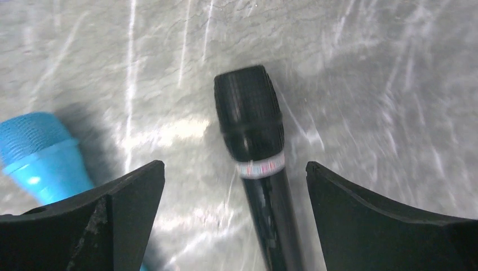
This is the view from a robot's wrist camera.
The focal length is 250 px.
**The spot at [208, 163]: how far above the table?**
Its height is 0.0 centimetres.

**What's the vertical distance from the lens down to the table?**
The camera is at 19.6 centimetres.

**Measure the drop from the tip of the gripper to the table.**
The drop is 5.4 centimetres.

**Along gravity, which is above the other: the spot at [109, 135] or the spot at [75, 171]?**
It's the spot at [75, 171].

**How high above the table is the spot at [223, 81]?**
It's 3.3 centimetres up.

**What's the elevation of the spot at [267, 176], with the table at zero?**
It's 3.7 centimetres up.

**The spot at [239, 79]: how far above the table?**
Its height is 3.5 centimetres.

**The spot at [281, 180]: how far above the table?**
Its height is 3.1 centimetres.

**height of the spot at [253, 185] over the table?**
Its height is 3.5 centimetres.

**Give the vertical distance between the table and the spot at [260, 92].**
Its height is 3.7 centimetres.

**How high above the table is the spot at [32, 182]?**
Its height is 4.0 centimetres.

